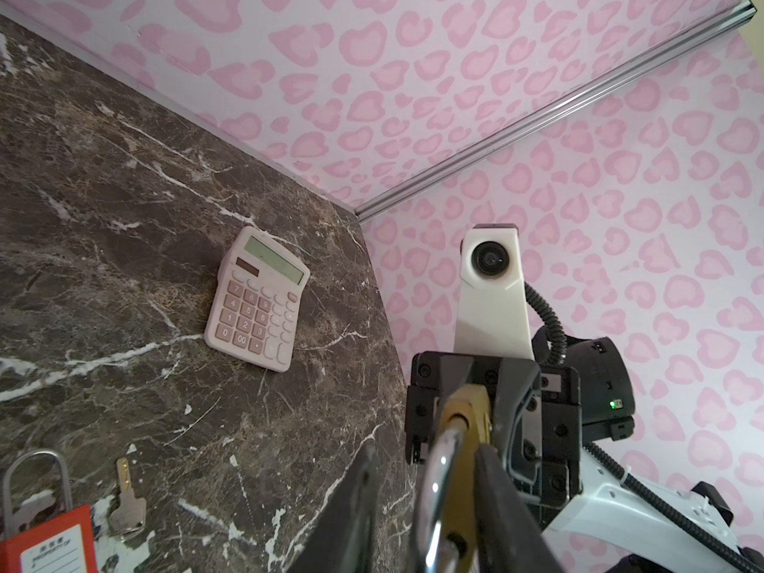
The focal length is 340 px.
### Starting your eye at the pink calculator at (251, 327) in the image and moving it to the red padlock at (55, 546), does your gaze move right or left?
left

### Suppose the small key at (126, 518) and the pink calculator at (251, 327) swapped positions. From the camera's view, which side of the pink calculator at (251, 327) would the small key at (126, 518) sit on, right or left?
right

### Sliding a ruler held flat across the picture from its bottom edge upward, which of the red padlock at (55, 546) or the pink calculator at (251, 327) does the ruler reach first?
the red padlock

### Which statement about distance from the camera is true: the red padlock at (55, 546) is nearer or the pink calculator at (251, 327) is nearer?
the red padlock is nearer

